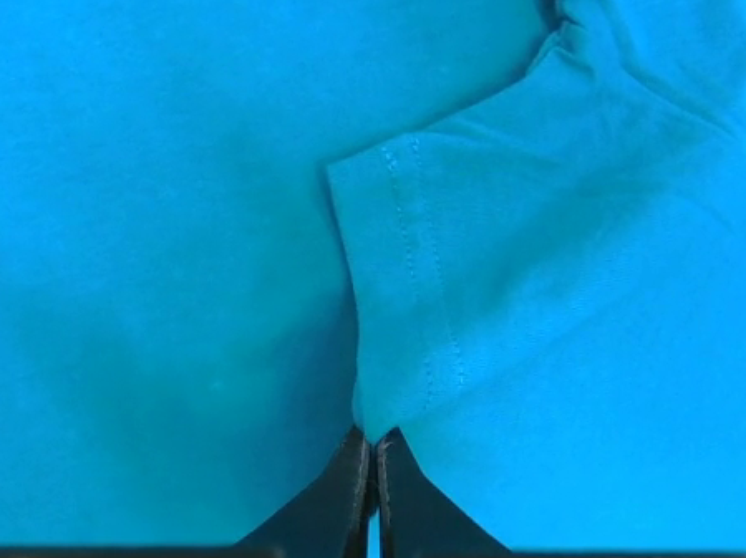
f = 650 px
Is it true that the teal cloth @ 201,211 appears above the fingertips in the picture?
Yes.

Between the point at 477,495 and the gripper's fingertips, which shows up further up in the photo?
In the photo, the gripper's fingertips appear further up.

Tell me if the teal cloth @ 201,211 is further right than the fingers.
no

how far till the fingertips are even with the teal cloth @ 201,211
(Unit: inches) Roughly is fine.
2 inches along the approach axis.

